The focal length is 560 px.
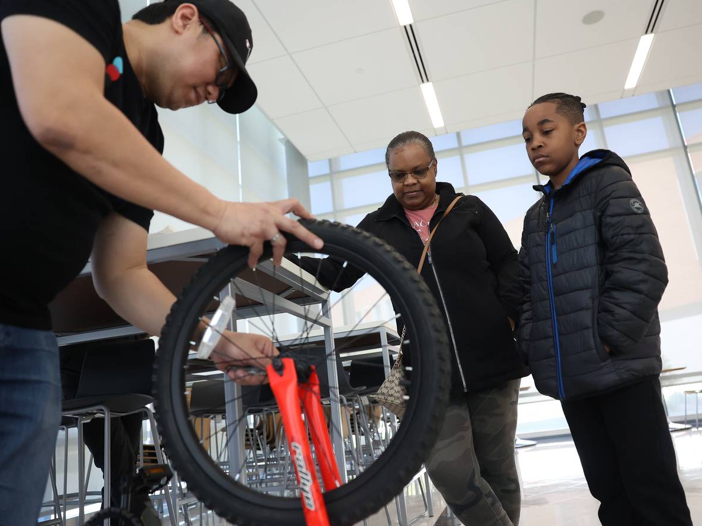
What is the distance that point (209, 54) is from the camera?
0.85 metres

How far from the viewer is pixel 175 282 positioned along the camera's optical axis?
186 cm

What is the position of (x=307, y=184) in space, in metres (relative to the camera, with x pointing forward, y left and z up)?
(8.32, 0.64, 1.15)

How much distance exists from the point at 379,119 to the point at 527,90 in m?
1.67

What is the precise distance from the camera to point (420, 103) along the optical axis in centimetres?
626

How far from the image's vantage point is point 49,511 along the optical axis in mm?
3032

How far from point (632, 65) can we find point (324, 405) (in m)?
5.18

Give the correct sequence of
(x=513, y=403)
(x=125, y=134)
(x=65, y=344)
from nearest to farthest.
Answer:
1. (x=125, y=134)
2. (x=513, y=403)
3. (x=65, y=344)

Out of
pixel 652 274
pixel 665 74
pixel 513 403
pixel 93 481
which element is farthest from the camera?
pixel 665 74

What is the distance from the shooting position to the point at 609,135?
7.56m

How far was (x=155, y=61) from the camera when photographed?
0.86 m

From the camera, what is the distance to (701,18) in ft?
16.9

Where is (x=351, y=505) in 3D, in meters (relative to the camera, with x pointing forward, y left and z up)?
(0.74, 0.00, -0.32)

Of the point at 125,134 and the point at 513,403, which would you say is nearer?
the point at 125,134

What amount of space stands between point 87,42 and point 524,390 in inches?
281

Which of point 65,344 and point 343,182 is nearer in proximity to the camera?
point 65,344

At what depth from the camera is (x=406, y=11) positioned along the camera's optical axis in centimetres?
467

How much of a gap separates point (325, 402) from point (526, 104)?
4951 mm

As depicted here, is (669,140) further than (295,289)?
Yes

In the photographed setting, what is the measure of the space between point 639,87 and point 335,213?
14.0ft

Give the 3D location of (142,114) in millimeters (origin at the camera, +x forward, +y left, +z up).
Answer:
(877, 321, 228)

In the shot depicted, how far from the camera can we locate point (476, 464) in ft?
5.03

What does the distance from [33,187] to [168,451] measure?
406 mm
